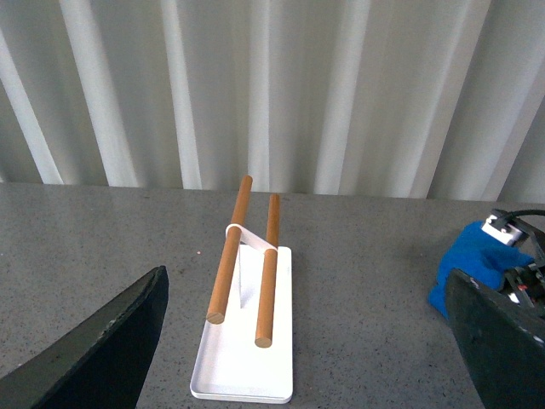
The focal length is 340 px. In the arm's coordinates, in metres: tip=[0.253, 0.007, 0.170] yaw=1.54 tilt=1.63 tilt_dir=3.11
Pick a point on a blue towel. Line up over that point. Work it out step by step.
Blue towel: at (483, 257)
Spot straight below the gripper: below the picture
Error right in the picture ≈ 0.240 m
Error up in the picture ≈ 0.242 m
Picture right, in the arm's axes = (cos(yaw), sin(yaw)) = (cos(1.54), sin(1.54)) = (0.031, 1.000)
Picture up, in the arm's axes = (-sin(yaw), cos(yaw)) = (-1.000, 0.031)
Move = error right · picture right + error up · picture up = 0.240 · (0.031, 1.000) + 0.242 · (-1.000, 0.031) = (-0.235, 0.248) m
Target = tip + move = (0.253, 0.007) + (-0.235, 0.248) = (0.018, 0.255) m
Distance to move = √((-0.235)² + 0.248²) = 0.342 m
Lined up before moving (within 0.02 m)? 0.342 ≥ 0.02, so no
